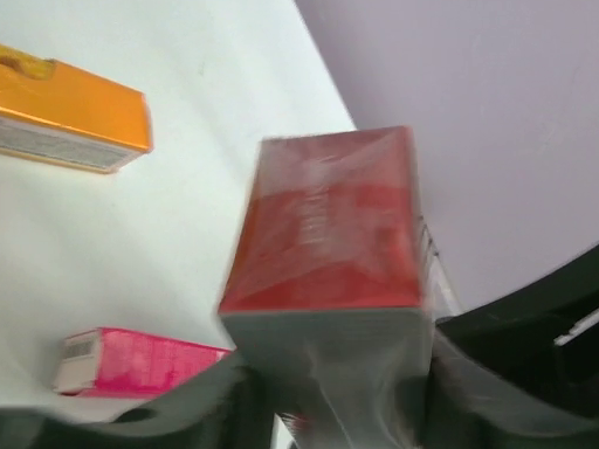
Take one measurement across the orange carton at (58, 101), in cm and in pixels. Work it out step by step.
Actual size ~ 5.7 cm
Opposite edges: (40, 161), (70, 66)
Apparent size = sqrt((70 - 40)**2 + (161 - 66)**2) = 100 px
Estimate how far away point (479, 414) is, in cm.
7.3
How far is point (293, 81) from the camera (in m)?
0.541
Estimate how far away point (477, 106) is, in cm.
67.4
